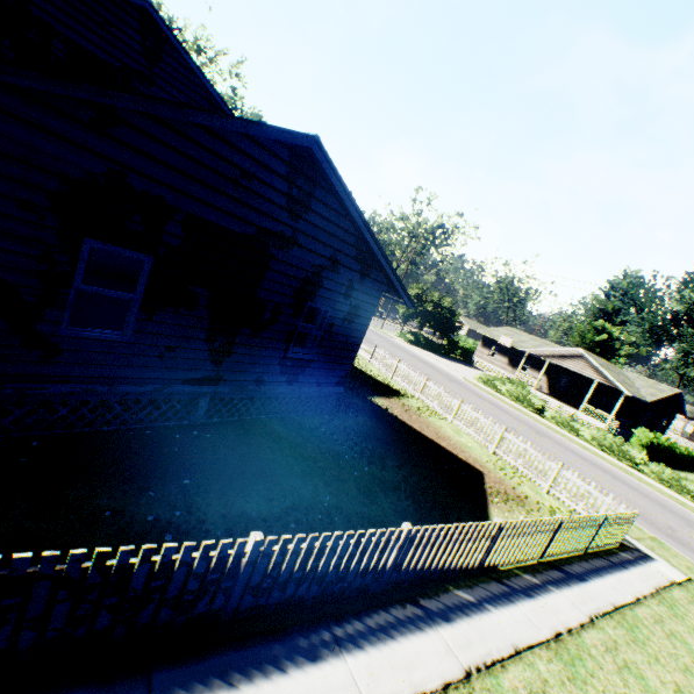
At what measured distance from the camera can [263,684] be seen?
13.0 feet

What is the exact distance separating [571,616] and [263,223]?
9.95 m

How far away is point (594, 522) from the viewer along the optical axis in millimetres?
9711

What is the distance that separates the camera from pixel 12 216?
16.4 ft

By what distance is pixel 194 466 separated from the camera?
718 centimetres

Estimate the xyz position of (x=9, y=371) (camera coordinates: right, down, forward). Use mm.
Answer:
(-5117, 369, 5654)

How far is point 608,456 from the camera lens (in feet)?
82.8

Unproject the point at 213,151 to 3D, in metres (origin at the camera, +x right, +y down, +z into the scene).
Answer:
(-2.32, -3.38, 6.51)

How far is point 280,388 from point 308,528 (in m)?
4.17

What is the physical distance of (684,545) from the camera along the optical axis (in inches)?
554

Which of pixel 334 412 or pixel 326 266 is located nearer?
pixel 326 266

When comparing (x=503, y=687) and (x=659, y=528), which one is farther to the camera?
(x=659, y=528)

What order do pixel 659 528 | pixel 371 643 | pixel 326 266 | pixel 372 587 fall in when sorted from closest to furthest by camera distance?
pixel 371 643
pixel 372 587
pixel 326 266
pixel 659 528

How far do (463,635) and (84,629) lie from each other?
5124mm

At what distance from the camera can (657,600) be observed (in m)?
9.04

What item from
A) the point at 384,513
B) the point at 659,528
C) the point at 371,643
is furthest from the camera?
the point at 659,528

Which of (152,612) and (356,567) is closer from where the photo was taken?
(152,612)

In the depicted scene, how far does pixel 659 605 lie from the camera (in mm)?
8868

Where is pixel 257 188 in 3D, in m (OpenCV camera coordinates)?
(-1.77, -3.12, 7.39)

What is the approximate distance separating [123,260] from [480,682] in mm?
17154

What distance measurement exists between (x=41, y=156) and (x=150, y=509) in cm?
521

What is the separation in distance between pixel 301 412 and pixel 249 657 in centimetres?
760

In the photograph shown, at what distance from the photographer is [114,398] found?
23.3 ft
